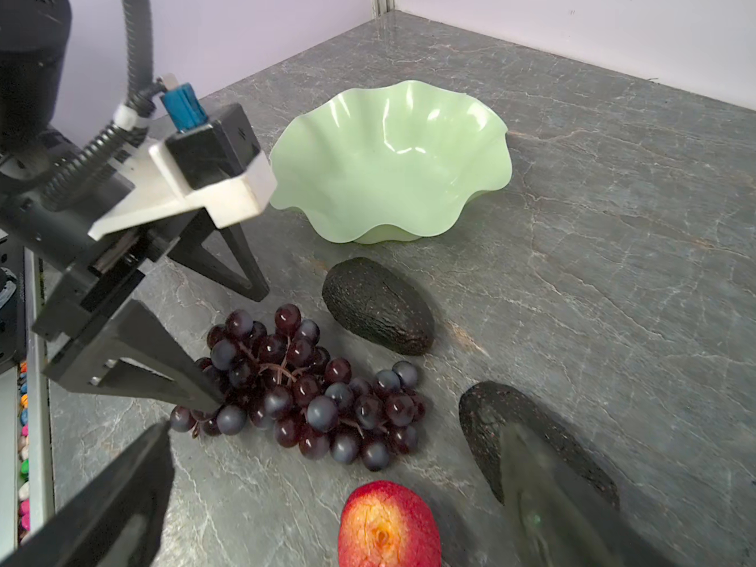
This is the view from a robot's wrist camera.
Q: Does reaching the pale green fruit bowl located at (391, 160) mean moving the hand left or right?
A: Right.
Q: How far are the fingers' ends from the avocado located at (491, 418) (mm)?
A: 153 mm.
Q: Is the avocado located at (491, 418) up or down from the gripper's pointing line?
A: Down.
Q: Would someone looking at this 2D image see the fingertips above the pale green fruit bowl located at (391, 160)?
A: Nope.
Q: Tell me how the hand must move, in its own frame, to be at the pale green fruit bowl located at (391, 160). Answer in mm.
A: Right: 72 mm; down: 44 mm; forward: 359 mm.
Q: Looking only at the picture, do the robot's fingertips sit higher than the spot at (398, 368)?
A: Nope.
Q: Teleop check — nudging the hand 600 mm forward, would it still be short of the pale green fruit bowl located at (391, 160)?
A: Nope.
